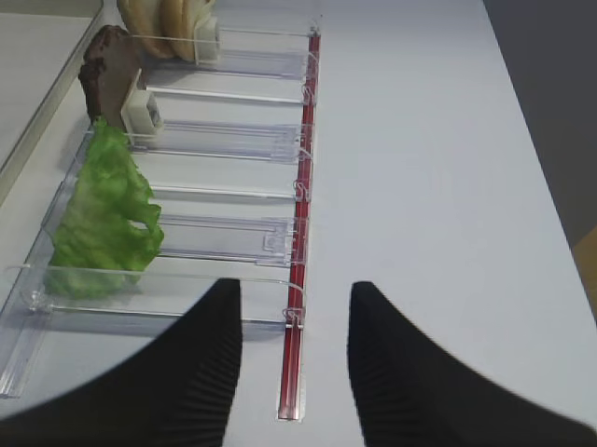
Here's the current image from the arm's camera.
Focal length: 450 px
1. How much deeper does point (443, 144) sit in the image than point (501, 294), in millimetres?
87
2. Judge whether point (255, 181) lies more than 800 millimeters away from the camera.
No.
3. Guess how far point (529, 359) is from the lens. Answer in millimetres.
290
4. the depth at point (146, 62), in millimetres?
460
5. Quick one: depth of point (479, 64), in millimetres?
478
